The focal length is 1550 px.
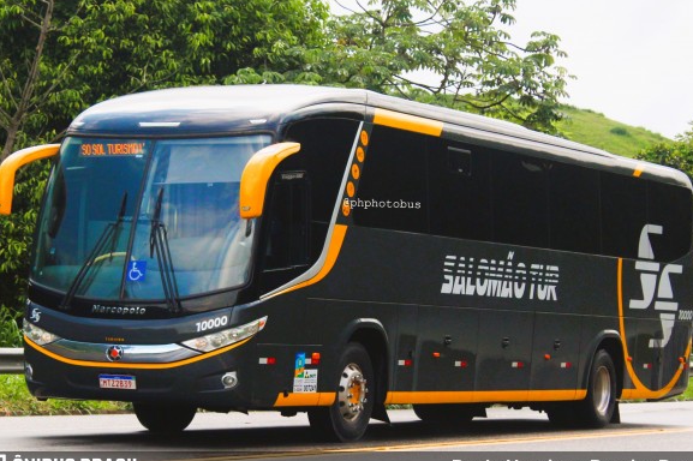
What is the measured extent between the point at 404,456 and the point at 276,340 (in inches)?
60.9

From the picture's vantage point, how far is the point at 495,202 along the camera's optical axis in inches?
708

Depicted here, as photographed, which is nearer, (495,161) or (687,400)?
(495,161)

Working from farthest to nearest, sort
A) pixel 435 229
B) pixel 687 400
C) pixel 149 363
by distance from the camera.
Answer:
1. pixel 687 400
2. pixel 435 229
3. pixel 149 363

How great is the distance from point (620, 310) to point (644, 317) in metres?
0.84

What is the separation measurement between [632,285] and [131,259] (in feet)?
31.5

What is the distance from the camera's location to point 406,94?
114ft

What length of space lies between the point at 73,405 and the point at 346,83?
1601 centimetres

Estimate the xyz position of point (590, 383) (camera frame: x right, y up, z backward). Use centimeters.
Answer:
(319, -200, -2033)

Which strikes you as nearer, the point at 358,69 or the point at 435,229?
the point at 435,229

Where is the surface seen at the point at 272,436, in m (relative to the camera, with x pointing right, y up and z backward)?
(-0.78, -2.15, -16.21)

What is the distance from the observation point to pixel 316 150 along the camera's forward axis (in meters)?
14.5

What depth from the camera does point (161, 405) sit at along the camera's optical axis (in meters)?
15.6

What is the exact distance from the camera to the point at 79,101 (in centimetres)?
3157

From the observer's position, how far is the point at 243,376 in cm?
1355

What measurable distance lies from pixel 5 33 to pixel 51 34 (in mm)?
947

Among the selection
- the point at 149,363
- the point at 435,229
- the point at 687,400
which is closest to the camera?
the point at 149,363

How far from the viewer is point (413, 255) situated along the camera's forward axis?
53.4ft

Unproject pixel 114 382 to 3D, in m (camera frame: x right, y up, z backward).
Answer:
(-2.02, -1.32, -13.49)

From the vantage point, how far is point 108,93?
107 ft

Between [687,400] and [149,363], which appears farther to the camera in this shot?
[687,400]

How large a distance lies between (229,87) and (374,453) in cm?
402

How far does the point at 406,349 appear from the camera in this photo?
16.1 m
